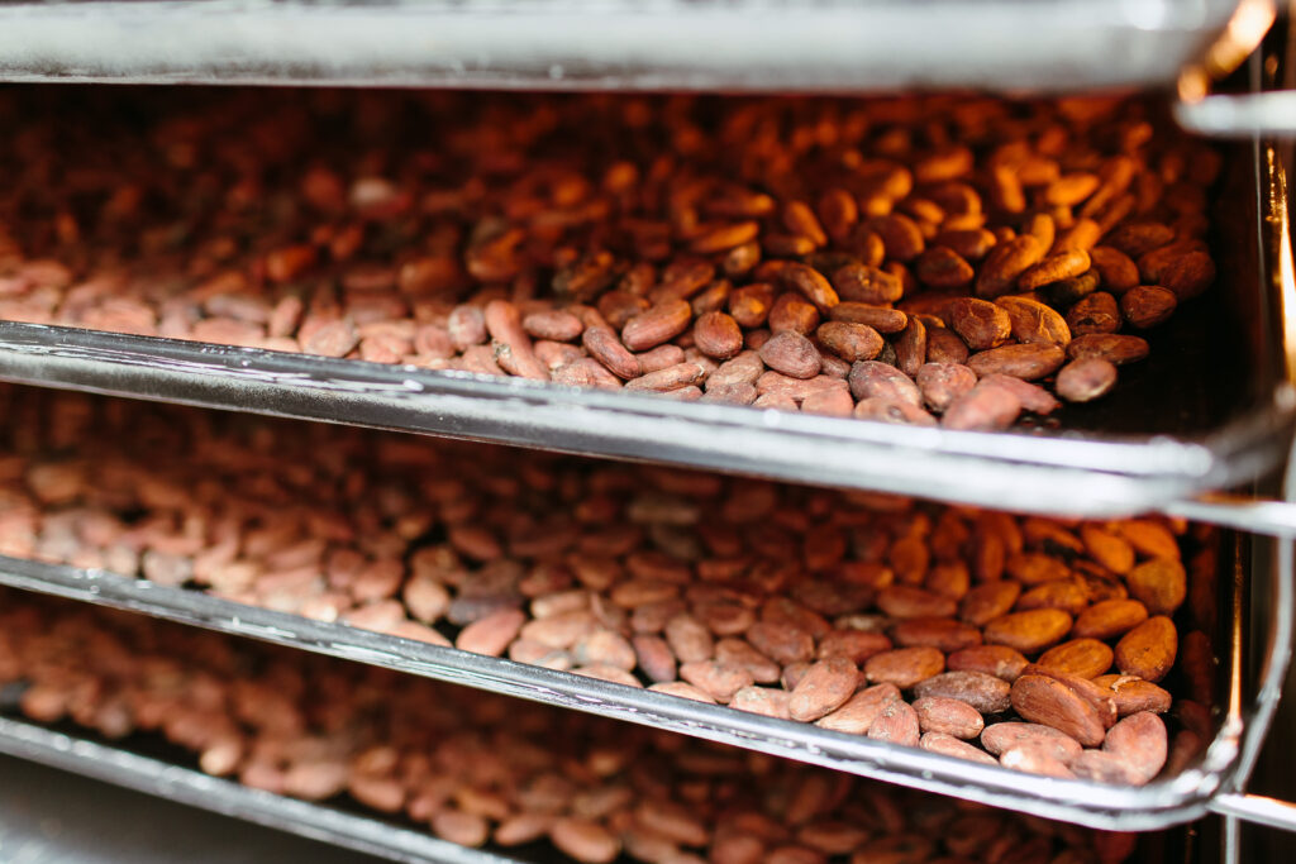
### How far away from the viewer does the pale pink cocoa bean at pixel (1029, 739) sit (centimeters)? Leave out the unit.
24.2

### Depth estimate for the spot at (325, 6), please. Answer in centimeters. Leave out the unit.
21.4

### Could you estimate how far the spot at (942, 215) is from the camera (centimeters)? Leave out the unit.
30.0

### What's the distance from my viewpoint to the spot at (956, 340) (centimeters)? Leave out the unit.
25.6

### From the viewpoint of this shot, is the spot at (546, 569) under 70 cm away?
yes

